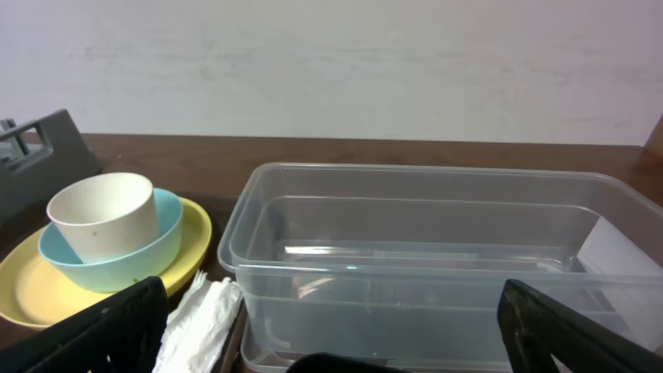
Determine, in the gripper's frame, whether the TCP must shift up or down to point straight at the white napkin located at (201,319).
down
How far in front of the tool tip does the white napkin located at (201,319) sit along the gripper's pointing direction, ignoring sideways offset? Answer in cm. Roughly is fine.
roughly 12 cm
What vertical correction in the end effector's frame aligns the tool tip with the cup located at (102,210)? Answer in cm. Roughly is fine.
down: 9 cm
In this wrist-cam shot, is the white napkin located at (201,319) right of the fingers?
no
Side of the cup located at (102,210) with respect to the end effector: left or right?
left
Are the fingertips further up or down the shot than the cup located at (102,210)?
down
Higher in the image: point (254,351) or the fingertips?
the fingertips
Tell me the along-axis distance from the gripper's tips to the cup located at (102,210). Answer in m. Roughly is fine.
roughly 0.21 m
